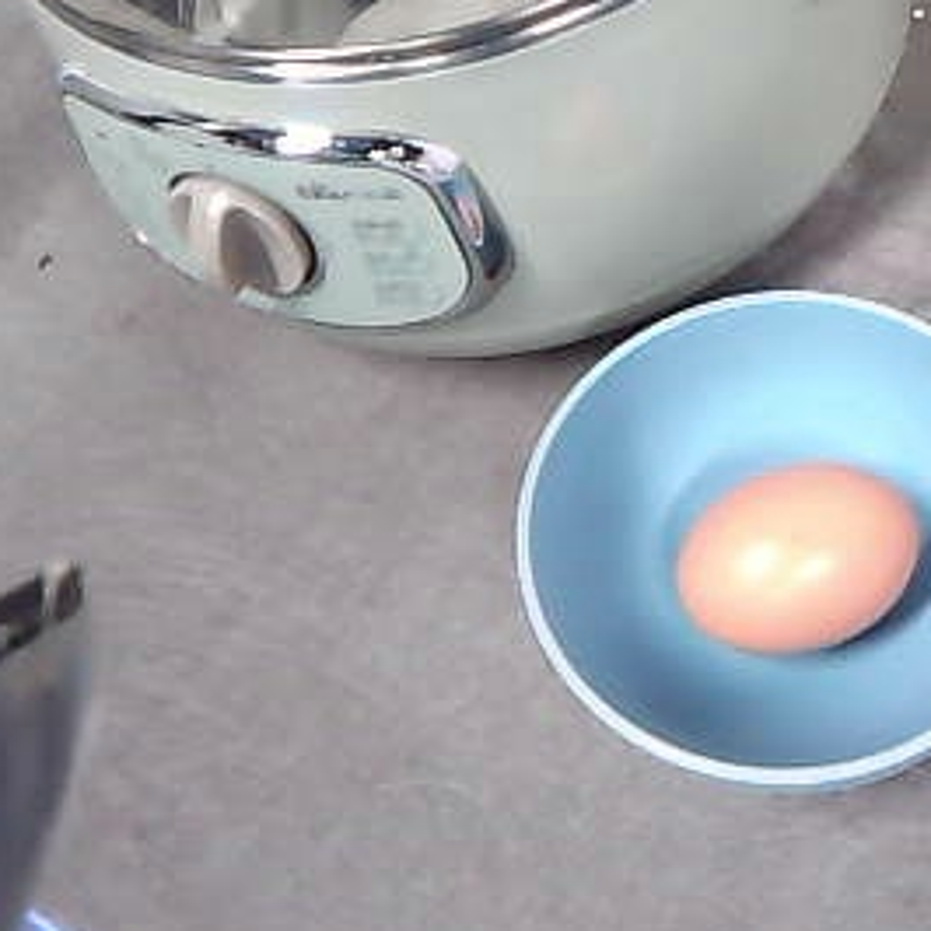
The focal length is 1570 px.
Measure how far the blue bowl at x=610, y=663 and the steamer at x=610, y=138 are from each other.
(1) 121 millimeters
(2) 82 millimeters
(1) 121 millimeters
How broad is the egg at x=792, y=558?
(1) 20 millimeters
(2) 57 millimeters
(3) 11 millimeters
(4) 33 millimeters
(2) 57 millimeters
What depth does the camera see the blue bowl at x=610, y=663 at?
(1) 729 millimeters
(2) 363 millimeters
(2) 363 millimeters
